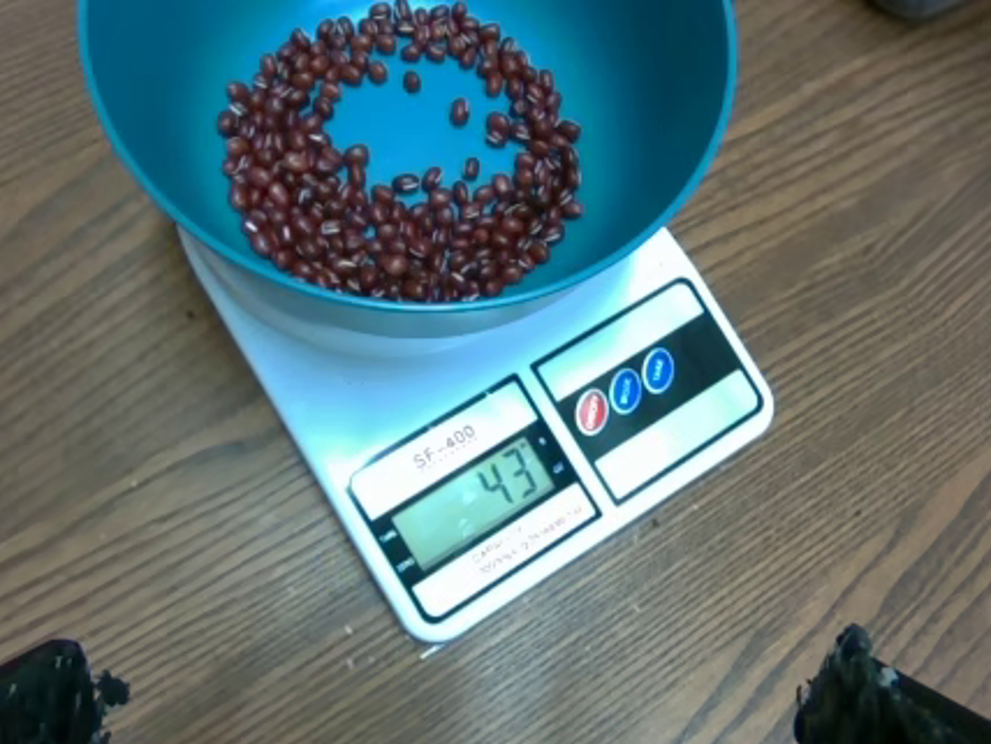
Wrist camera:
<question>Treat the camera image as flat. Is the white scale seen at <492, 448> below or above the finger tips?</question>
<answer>Above</answer>
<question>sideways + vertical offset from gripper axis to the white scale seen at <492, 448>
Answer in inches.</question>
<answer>Right by 0.3 inches and down by 1.8 inches</answer>
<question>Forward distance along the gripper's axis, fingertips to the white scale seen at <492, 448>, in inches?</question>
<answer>5.8 inches</answer>
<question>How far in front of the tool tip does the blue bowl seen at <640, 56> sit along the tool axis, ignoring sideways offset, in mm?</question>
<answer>184 millimetres</answer>
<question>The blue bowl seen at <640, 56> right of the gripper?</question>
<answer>Yes</answer>
